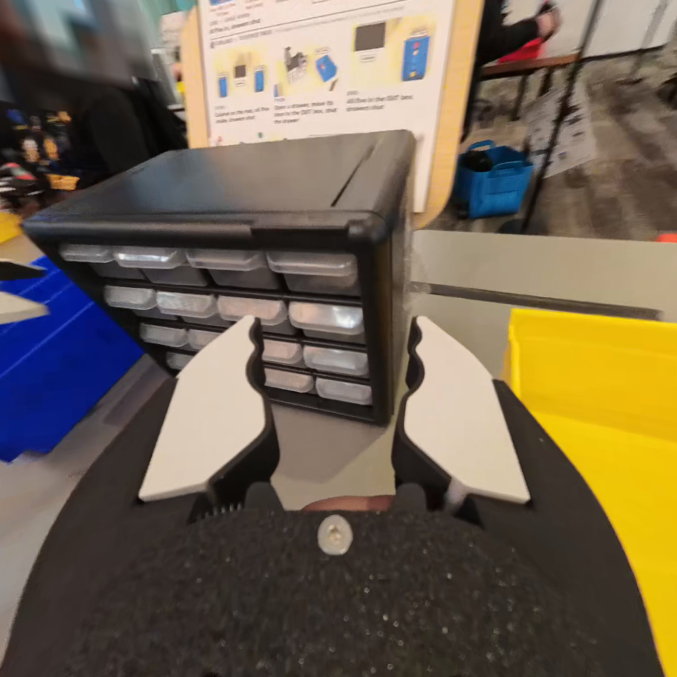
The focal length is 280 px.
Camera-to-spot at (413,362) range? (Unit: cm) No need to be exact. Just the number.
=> 10
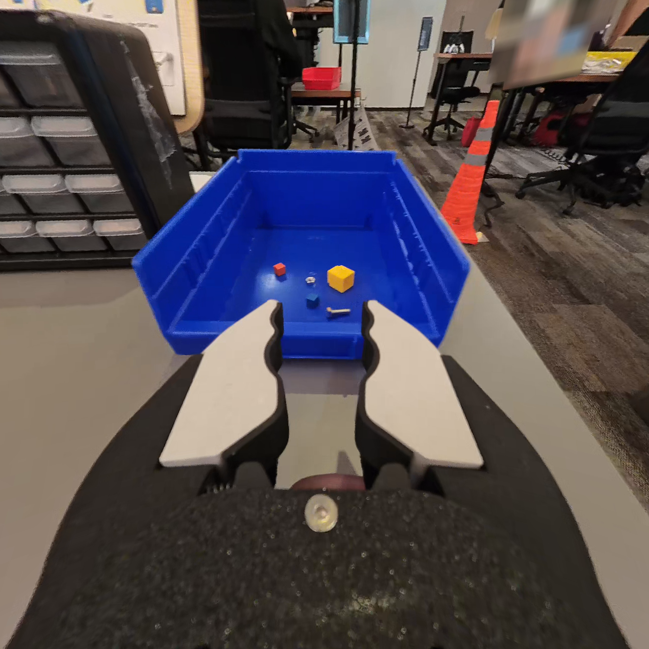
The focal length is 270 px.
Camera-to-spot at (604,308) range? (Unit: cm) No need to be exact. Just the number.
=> 133
